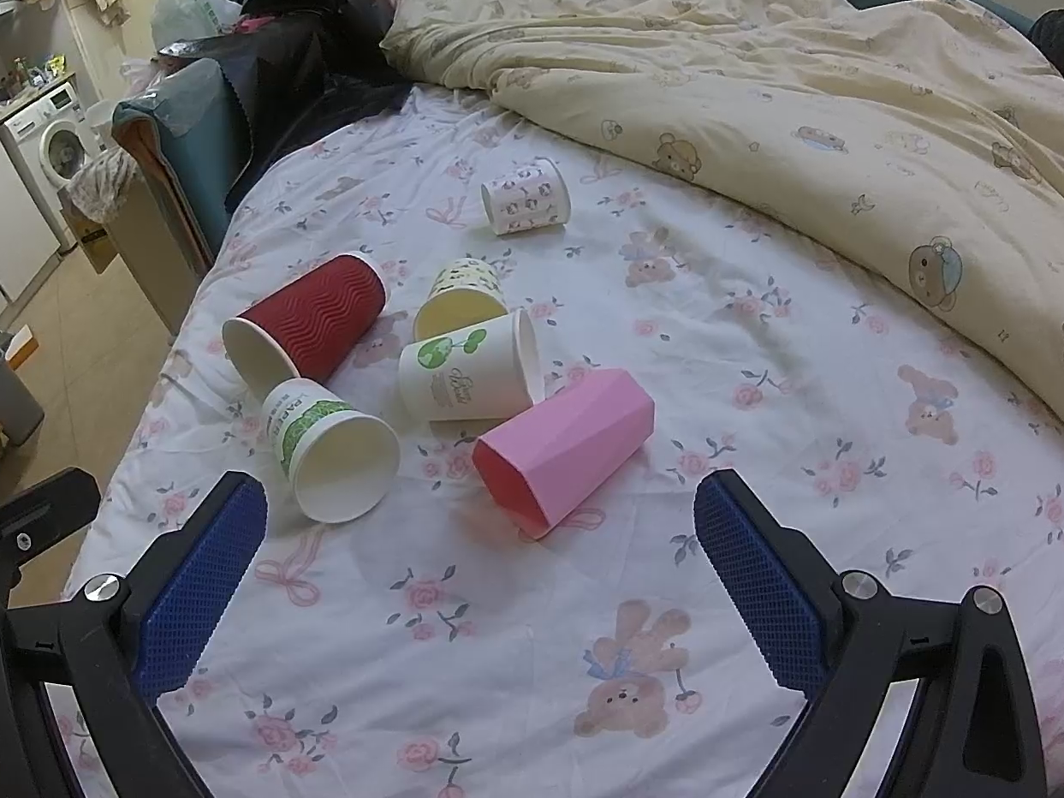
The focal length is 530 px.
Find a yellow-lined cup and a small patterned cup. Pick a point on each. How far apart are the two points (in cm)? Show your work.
Yellow-lined cup: at (460, 301), depth ≈ 34.5 cm
Small patterned cup: at (527, 194), depth ≈ 47.5 cm
Difference in the image plane ≈ 11.9 cm
Depth difference = 47.5 - 34.5 = 13.0 cm
Total distance = sqrt(difference in the image plane^2 + depth difference^2) = sqrt(11.9^2 + 13.0^2) = 17.6 cm
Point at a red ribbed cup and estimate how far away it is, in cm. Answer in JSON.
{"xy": [309, 318], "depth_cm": 36.2}
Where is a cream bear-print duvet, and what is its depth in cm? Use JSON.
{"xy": [844, 126], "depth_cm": 41.4}
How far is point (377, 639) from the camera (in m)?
0.242
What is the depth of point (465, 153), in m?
0.633
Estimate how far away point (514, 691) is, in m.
0.211
